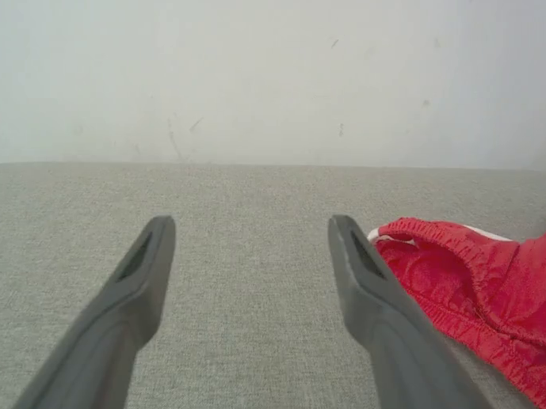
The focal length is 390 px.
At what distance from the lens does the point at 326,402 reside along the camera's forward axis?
0.207m

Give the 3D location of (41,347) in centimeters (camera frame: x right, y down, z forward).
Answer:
(-13.9, 8.6, 22.6)

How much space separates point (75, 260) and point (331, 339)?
0.197 meters

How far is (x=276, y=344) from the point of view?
0.766ft

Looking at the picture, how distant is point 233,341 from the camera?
0.768 feet

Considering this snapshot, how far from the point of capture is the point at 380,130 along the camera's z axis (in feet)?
2.004

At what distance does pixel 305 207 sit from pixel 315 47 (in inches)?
11.19

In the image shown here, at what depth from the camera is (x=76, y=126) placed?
582mm

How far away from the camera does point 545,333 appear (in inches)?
8.80

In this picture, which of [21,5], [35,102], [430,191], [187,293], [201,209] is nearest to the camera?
[187,293]

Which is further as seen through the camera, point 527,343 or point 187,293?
point 187,293

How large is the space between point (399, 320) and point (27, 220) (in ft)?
1.172

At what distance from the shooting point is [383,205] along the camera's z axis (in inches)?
14.81

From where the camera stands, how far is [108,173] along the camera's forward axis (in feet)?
1.390

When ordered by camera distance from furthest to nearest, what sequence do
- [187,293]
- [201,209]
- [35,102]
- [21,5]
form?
[35,102] > [21,5] > [201,209] > [187,293]

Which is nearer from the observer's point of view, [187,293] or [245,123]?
[187,293]

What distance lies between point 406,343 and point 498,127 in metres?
0.660

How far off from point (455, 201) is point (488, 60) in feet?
0.974

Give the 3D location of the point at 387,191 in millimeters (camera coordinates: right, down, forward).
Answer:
(121, -13, 407)

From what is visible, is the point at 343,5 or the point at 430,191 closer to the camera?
the point at 430,191

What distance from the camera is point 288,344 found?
0.234 m

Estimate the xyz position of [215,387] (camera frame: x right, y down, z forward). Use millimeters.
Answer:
(-32, 100, 210)

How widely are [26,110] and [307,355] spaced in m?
0.566
